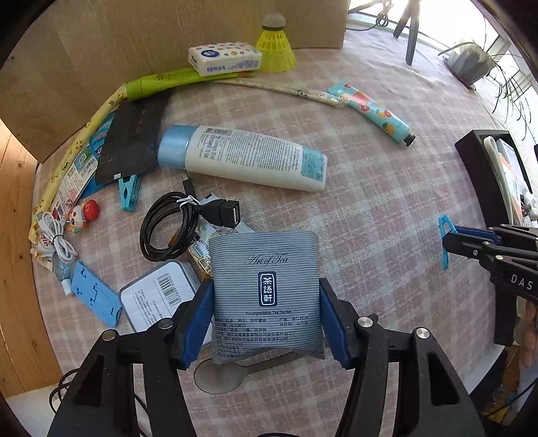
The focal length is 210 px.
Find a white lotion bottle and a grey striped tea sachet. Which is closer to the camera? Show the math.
White lotion bottle: pixel (249, 158), depth ~ 14.0 cm
Grey striped tea sachet: pixel (266, 289), depth ~ 9.8 cm
Depths: 9.8 < 14.0
Closer: grey striped tea sachet
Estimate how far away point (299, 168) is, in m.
0.143
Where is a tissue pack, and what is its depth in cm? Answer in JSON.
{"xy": [225, 57], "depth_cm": 15.1}
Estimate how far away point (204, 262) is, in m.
0.141
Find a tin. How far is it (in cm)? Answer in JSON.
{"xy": [158, 296], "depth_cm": 12.4}
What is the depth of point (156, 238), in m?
0.154
